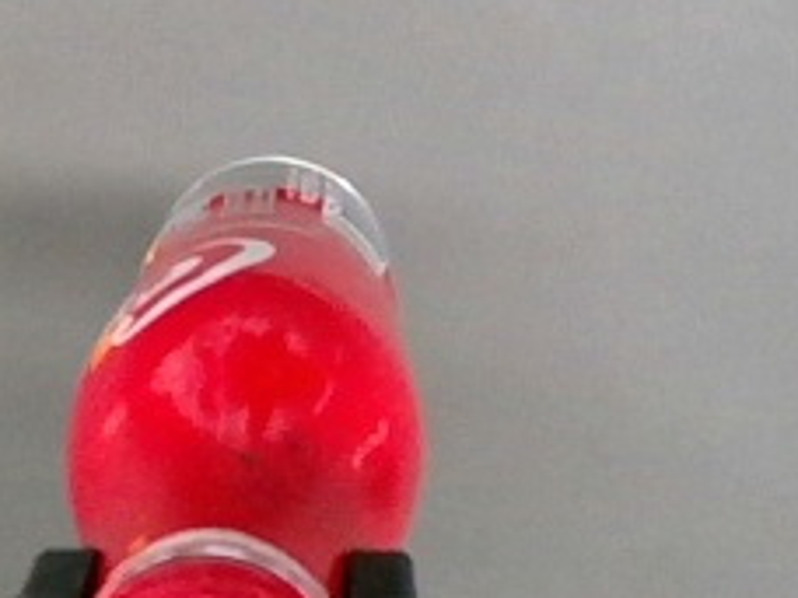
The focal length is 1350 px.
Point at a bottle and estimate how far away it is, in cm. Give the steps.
Position in the image: (246, 417)
Opposite edges: (79, 523), (404, 537)
Apparent span = sqrt((404 - 79)**2 + (537 - 523)**2) = 325 px
True span ~ 4.1 cm
Depth = focal length * true span / apparent span = 1350 * 4.1 / 325 = 17.0 cm
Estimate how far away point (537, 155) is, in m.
0.535
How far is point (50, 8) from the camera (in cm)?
53.7
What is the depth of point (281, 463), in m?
0.159
